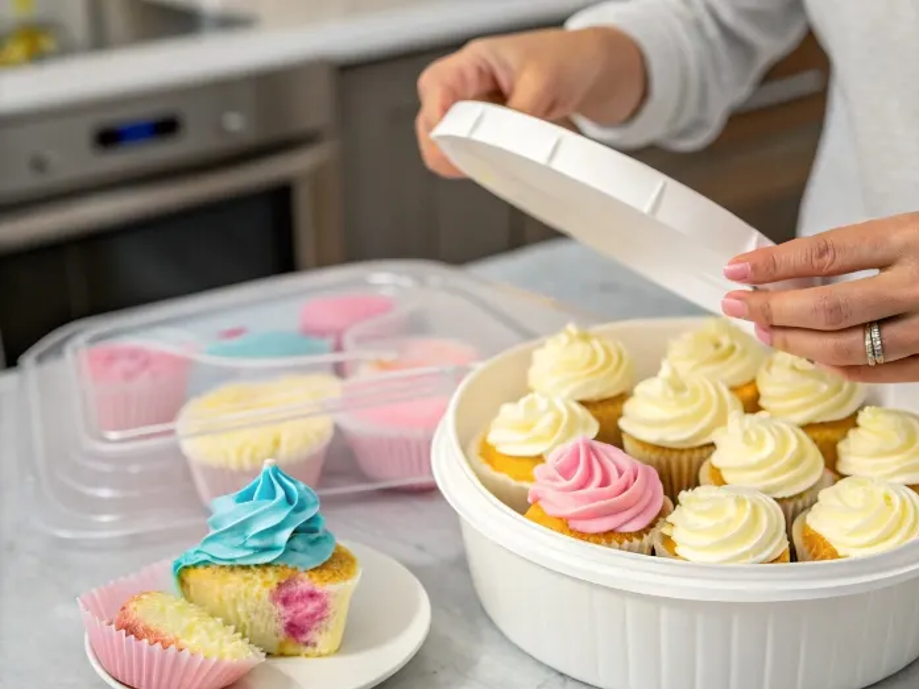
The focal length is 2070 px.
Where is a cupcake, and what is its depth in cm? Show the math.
Location: (272, 568)
Endpoints: (223, 497), (331, 654)
Apparent span = sqrt((331 - 223)**2 + (654 - 497)**2) = 191 px
Actual span ~ 9.2 cm
Depth = focal length * actual span / apparent span = 2070 * 9.2 / 191 = 99.7 cm
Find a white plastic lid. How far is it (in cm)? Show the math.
Location: (600, 199)
Endpoints: (444, 120), (737, 286)
Apparent span = sqrt((737 - 444)**2 + (286 - 120)**2) = 337 px
Actual span ~ 17.2 cm
Depth = focal length * actual span / apparent span = 2070 * 17.2 / 337 = 105.6 cm
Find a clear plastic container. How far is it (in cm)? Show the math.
Location: (190, 356)
Endpoints: (24, 447), (574, 312)
Apparent span = sqrt((574 - 24)**2 + (447 - 312)**2) = 566 px
Actual span ~ 33.5 cm
Depth = focal length * actual span / apparent span = 2070 * 33.5 / 566 = 122.5 cm
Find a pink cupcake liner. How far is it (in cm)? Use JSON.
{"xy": [152, 655], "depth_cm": 96.3}
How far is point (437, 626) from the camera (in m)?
1.059
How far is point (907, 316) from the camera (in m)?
0.981
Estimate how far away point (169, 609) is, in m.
0.990
